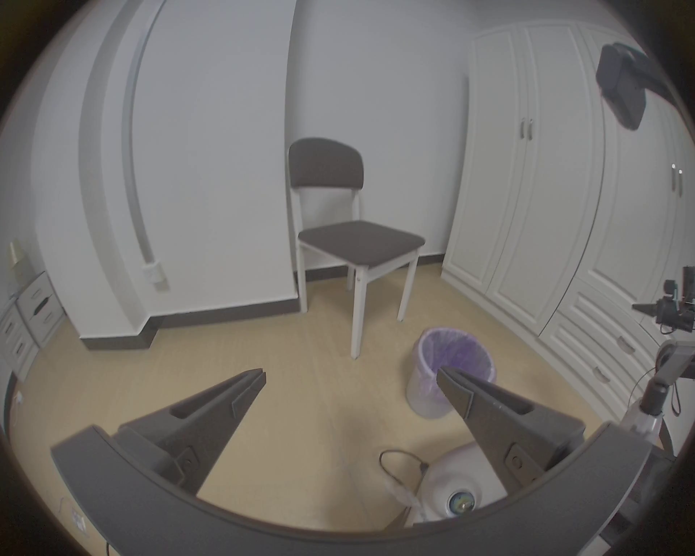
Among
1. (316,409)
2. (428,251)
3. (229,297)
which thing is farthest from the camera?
(428,251)

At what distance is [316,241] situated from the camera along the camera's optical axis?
63.0cm

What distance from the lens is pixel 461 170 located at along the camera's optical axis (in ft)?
3.829

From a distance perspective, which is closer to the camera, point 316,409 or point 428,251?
point 316,409

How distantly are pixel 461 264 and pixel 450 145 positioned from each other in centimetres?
84.8

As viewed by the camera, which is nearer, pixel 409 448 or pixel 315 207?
pixel 409 448

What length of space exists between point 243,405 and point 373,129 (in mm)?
1215

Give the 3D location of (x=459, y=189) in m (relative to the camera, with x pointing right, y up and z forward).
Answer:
(0.868, 0.695, 1.245)

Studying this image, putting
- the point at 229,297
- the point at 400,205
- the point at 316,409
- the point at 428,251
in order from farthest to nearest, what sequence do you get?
1. the point at 428,251
2. the point at 400,205
3. the point at 229,297
4. the point at 316,409

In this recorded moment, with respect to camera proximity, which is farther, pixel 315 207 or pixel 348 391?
pixel 315 207

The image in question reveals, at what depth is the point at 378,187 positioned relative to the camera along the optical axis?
105.0 centimetres

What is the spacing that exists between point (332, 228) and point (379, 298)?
524 mm

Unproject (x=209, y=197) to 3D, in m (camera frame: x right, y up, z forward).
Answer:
(-0.521, 0.310, 0.574)

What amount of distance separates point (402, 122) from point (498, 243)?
2.943 feet

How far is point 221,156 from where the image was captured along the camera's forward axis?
1.717 ft

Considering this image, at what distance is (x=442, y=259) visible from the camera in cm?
154.6

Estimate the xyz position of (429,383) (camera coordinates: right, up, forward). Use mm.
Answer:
(199, -255, 400)

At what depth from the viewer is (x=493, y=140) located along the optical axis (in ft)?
2.345

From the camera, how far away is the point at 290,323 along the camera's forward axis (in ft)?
2.846

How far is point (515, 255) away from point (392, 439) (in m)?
1.018

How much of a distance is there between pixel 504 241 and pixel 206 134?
144.1 centimetres

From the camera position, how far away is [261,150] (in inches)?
22.30

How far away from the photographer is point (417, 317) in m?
0.942
